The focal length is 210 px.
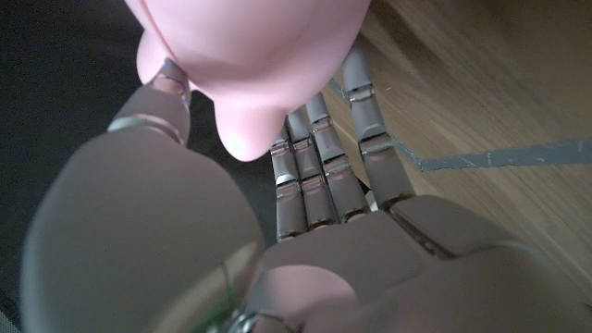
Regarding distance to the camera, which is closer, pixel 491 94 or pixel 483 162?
pixel 491 94

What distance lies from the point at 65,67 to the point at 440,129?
827 millimetres

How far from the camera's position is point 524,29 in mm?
100

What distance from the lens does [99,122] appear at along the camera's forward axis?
0.526m

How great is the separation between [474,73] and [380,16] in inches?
2.85

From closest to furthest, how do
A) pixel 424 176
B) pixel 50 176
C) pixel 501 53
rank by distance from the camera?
pixel 501 53, pixel 424 176, pixel 50 176

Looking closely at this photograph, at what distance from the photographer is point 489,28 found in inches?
4.31

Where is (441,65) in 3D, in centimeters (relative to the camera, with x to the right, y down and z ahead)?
(10.5, -6.8, 14.3)

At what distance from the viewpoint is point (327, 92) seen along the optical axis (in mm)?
301

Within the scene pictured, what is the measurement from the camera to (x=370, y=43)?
0.576 feet

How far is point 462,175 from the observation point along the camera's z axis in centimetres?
21.6

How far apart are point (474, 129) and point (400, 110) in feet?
0.212

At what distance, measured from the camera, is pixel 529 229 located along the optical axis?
0.202 m

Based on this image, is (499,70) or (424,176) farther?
(424,176)

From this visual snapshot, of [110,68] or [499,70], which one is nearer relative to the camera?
[499,70]

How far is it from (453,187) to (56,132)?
0.849 metres

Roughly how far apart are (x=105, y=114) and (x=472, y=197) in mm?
757

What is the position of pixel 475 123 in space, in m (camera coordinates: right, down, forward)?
(0.141, -0.034, 0.158)

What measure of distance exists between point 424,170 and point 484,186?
67 mm

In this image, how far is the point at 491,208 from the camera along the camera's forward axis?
221 mm

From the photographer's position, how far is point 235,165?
52.0 centimetres

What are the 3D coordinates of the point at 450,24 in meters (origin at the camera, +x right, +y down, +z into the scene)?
(0.094, -0.080, 0.121)

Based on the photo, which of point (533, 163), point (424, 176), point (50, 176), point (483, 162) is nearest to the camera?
point (533, 163)
